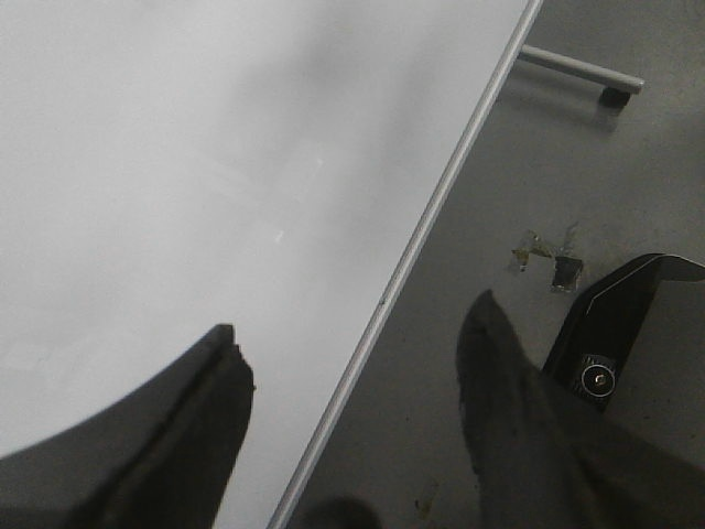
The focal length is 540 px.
Question: Report the depth value at point (630, 33). Answer in cm. A rough figure will do.
Answer: 122 cm

Question: Do you think point (561, 397) or point (472, 122) is closer to the camera?
Answer: point (561, 397)

Question: Which sits in front relative to the camera, point (617, 370) or point (564, 57)?
Answer: point (617, 370)

Question: Length of the straight line joining point (472, 122) and point (454, 105)? Answer in cm. A rough figure will do.
Answer: 3 cm

Question: How far away does point (473, 223) sit from the point where this was shot? Answer in cm. A rough figure will do.
Answer: 119 cm

